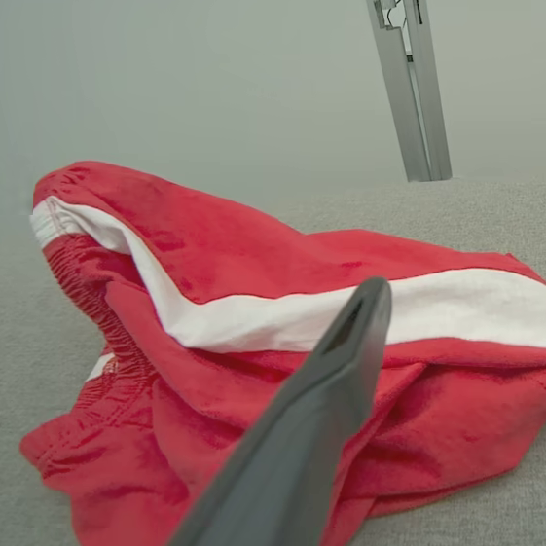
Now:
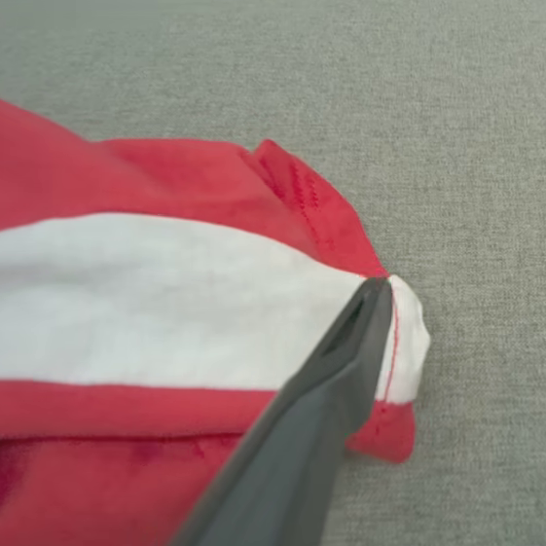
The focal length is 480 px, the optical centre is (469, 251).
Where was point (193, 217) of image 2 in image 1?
[506, 273]
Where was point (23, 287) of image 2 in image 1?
[437, 302]
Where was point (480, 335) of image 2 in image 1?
out of view
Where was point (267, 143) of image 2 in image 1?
[506, 255]
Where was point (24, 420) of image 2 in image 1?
[450, 354]
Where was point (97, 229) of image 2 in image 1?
[469, 275]
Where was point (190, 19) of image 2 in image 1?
[419, 203]
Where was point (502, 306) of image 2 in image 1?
out of view
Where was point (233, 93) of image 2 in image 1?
[461, 239]
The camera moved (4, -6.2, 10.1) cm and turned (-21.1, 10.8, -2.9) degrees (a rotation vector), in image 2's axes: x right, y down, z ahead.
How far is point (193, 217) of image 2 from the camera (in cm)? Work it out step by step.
In image 1: (506, 273)
Lens distortion: small
With the camera's turn undone = (506, 273) rotated by (21.1, -10.8, 2.9) degrees = (417, 89)
Shift in x = 417 − 193 = 224 px
Pixels from centre = 417 − 469 = -52 px
Depth = (focal length × move right − pixels from centre × move ahead) ÷ shift = (480 × 4 − (-52) × 10.1) ÷ 224 = (1920 − (-525.2)) ÷ 224 = 2445.2 ÷ 224 = 10.9 cm
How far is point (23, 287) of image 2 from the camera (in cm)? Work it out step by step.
In image 1: (437, 302)
Lens distortion: too large to triangulate
Estimated depth ≈ 9.5 cm
